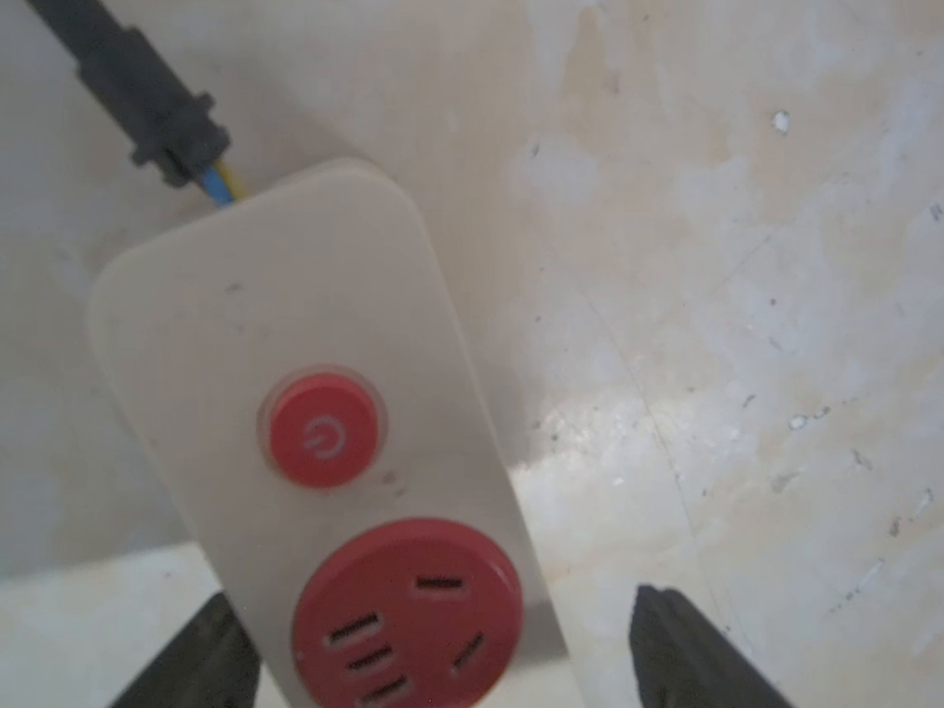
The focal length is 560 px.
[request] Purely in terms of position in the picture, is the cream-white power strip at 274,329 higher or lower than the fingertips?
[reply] higher
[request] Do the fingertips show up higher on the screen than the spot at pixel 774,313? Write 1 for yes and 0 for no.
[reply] 0
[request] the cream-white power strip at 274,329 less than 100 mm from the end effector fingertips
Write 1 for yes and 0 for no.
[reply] 1
